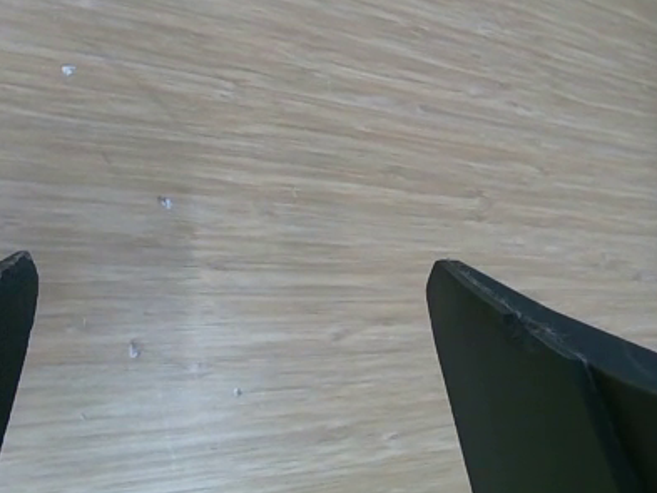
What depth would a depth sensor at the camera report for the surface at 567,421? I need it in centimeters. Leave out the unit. 9.5
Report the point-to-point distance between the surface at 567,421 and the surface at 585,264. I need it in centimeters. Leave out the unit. 32.0
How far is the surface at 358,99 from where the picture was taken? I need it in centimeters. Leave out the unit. 30.0
